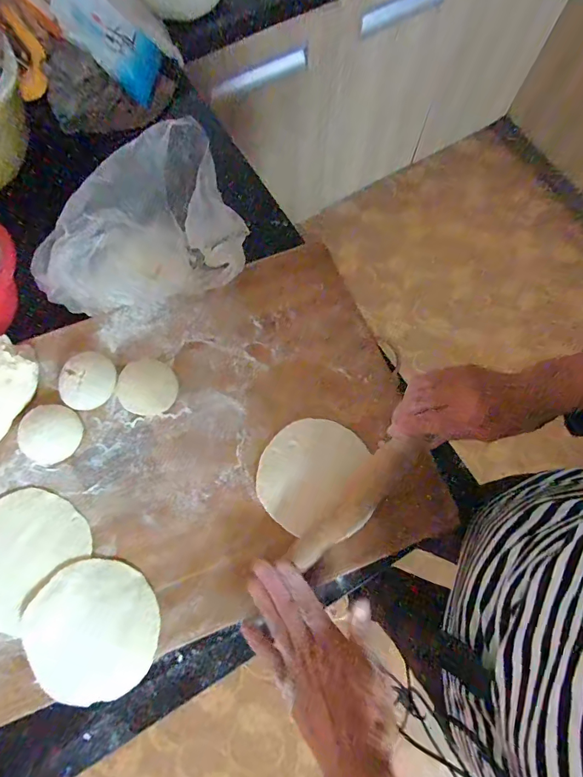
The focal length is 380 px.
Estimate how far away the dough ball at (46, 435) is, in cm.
44.3
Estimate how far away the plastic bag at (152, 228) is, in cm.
44.0
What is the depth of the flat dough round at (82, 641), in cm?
39.4
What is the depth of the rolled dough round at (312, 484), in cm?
43.2
